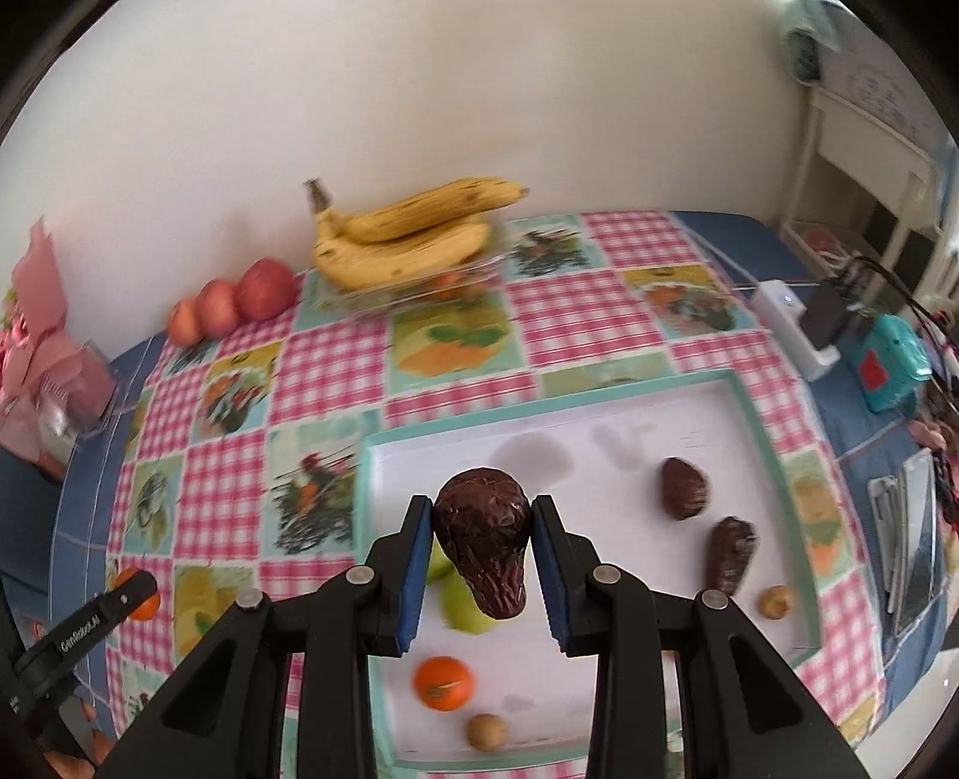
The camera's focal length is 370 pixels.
If the items were numbered upward starting from the bottom of the picture, which of the dark wrinkled date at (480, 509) or the small orange fruit at (444, 685) gets the larger number? Return JSON.
Answer:
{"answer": "the dark wrinkled date"}
Which of the small orange fruit at (444, 685) or the dark wrinkled date survives longer if the picture is cropped upward from its bottom? Return JSON.
Answer:
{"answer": "the dark wrinkled date"}
If depth keying removed only the more distant of the small orange fruit at (444, 685) and the dark wrinkled date, would the dark wrinkled date disappear from the picture? Return JSON.
Answer:
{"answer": "no"}
